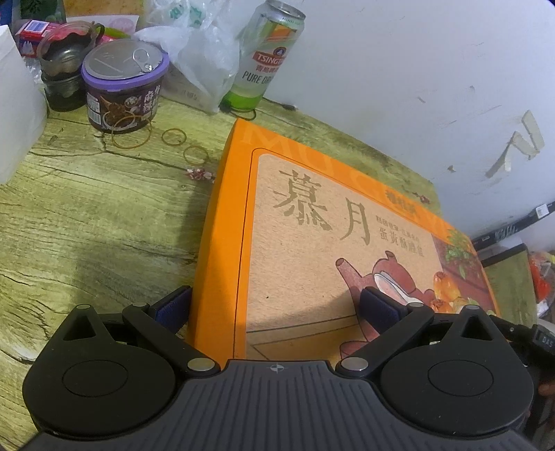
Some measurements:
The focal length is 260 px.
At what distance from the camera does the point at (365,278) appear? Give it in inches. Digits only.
6.5
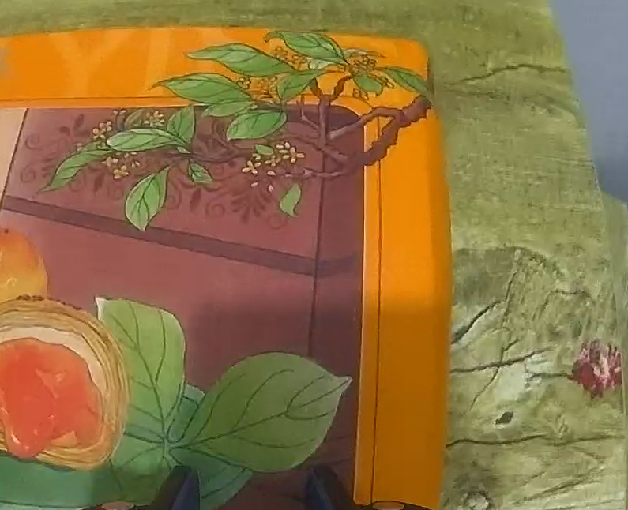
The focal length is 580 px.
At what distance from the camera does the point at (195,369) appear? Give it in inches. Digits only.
6.9
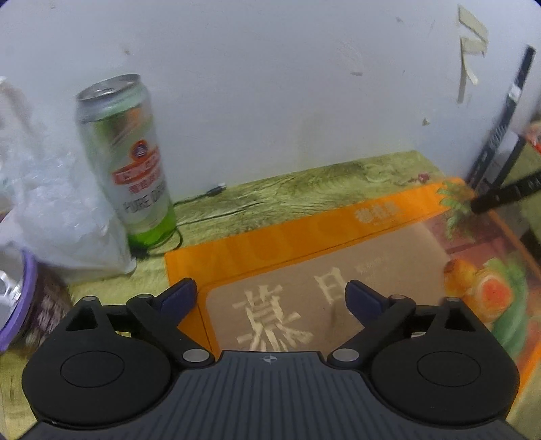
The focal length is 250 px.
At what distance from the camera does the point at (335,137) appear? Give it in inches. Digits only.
13.1
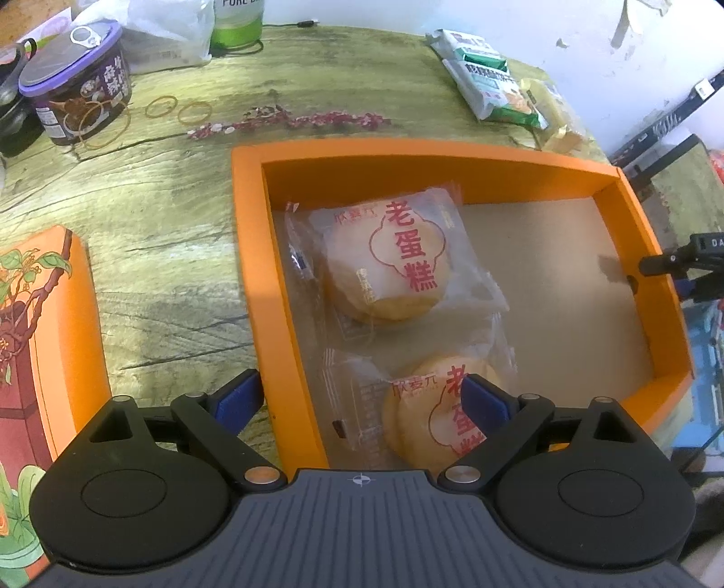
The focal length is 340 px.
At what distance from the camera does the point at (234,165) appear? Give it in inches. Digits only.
6.7
